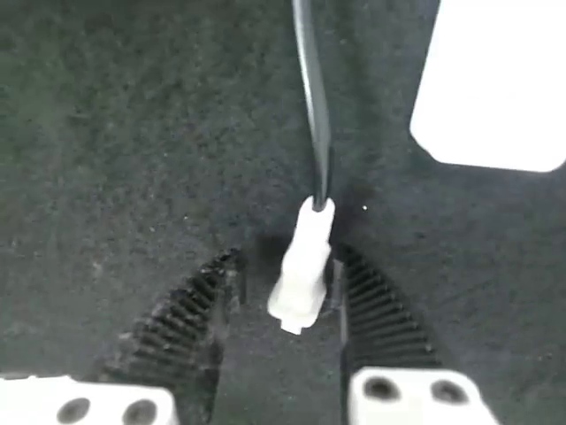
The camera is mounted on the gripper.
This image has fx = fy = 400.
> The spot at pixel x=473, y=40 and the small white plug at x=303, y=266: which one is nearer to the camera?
Weighing the spot at pixel x=473, y=40 against the small white plug at x=303, y=266 for camera distance, the nearer is the spot at pixel x=473, y=40.
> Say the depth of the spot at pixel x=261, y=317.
The spot at pixel x=261, y=317 appears at a camera distance of 143mm.
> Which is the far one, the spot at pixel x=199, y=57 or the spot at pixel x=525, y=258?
Seen from the camera, of the spot at pixel x=199, y=57 and the spot at pixel x=525, y=258 the further one is the spot at pixel x=525, y=258.
